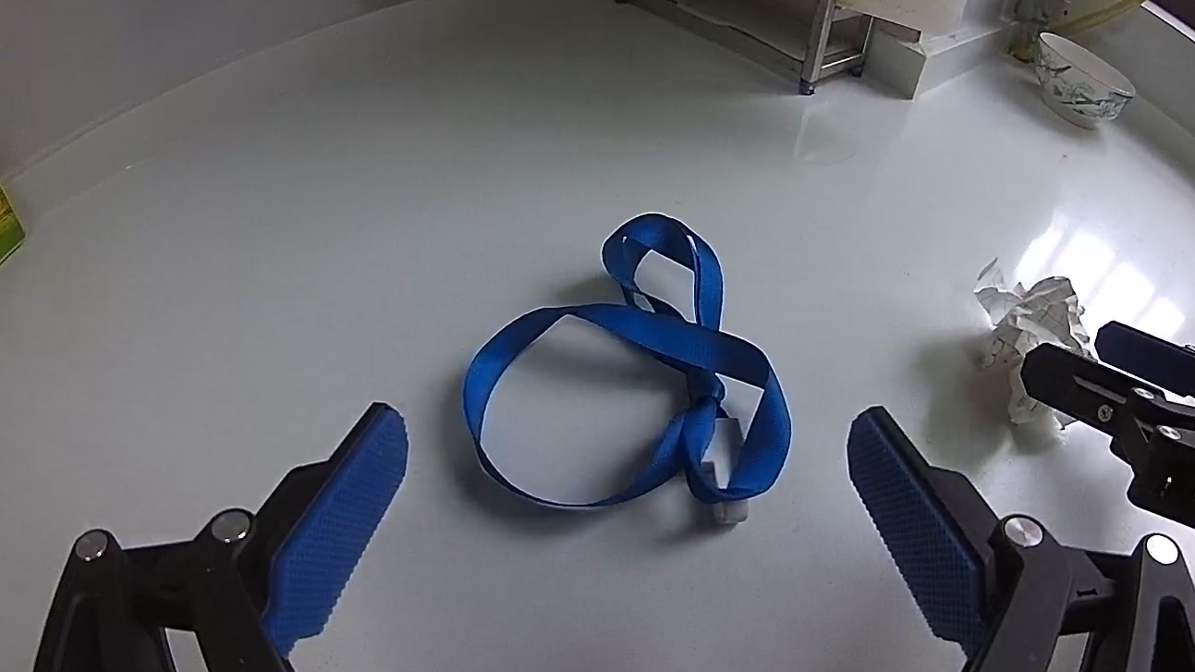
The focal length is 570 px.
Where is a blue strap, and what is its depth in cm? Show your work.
Position in the image: (692, 348)
Endpoints: (482, 463), (735, 337)
Size in the image = √((735 − 482)² + (463 − 337)²) = 283 px
True size ≈ 9.6 cm
Distance = focal length × true size / size in the image = 570 × 9.6 / 283 = 19.3 cm
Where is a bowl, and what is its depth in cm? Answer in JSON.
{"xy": [1082, 85], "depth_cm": 37.6}
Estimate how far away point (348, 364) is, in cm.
19.6
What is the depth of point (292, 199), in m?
0.264
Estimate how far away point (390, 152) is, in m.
0.296
